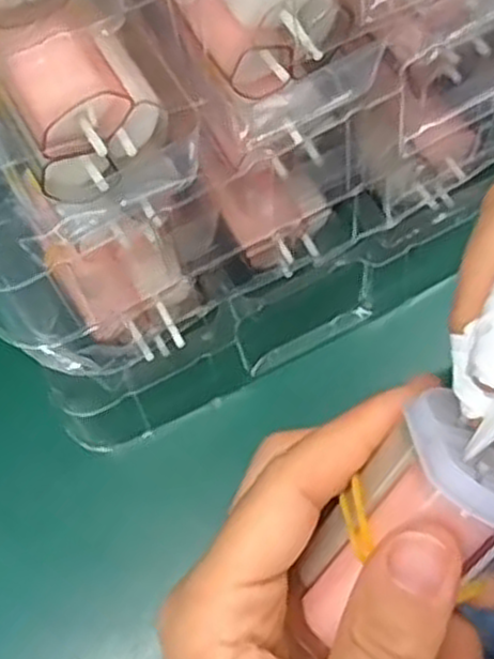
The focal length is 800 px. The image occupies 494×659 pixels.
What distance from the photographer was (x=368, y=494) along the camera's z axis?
188 millimetres

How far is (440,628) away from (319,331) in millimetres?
118

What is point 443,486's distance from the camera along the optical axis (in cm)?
16.5

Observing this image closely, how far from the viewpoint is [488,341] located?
0.155 metres

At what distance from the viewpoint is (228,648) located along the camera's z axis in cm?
17.8

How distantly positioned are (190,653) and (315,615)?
0.033 m

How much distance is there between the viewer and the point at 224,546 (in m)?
0.187

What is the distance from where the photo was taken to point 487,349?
0.508ft

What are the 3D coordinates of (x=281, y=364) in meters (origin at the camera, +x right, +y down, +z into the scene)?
(0.011, 0.011, 0.262)

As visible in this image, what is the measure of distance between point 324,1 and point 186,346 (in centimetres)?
10.2

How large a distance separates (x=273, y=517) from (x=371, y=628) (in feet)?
0.112

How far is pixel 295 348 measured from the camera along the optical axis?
0.263m

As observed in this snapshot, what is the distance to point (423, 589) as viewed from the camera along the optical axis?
162mm

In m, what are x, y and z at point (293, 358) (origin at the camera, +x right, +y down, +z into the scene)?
(0.015, 0.010, 0.264)

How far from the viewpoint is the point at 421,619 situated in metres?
0.163

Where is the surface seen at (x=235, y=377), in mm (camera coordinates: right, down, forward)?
(-4, 15, 255)
